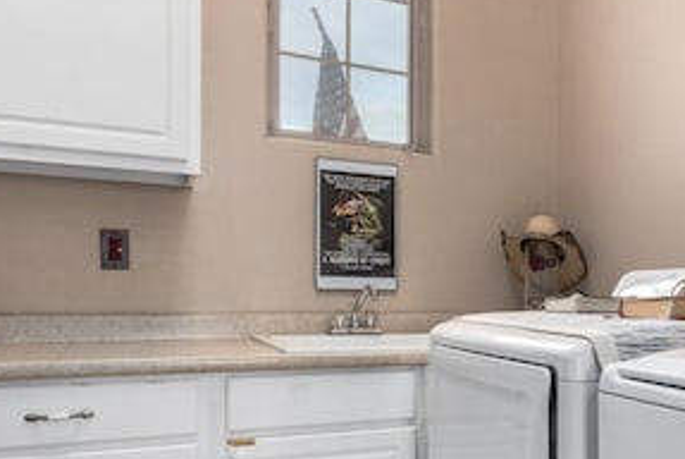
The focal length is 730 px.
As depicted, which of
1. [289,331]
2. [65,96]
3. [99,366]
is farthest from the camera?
[289,331]

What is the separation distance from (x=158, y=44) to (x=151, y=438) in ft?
3.44

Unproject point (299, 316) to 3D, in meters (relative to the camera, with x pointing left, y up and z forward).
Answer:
(0.13, -0.30, 2.53)

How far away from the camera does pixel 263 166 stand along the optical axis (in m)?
2.56

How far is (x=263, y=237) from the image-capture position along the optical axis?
2.54 metres

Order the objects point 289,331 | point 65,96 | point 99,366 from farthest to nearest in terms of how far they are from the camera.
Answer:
point 289,331
point 65,96
point 99,366

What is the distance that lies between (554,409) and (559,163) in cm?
185

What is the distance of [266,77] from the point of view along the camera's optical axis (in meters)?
2.61

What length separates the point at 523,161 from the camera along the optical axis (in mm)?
2870

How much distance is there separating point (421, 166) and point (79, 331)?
124cm

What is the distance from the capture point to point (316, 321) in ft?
8.36

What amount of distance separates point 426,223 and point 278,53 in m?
0.76

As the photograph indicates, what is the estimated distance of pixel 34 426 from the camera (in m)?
1.72

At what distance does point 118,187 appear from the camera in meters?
2.42

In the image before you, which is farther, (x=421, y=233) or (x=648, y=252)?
(x=421, y=233)

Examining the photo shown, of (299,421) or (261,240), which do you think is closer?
(299,421)

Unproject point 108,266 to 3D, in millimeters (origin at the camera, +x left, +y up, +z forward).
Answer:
(669, -125, 2393)

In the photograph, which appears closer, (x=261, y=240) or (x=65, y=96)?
(x=65, y=96)

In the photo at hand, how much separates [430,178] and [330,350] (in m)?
0.95

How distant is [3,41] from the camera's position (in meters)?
2.07

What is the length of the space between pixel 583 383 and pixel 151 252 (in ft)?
5.24

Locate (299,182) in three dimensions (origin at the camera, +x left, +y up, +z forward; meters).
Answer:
(0.12, 0.15, 2.59)

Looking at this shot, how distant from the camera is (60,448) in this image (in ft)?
5.66
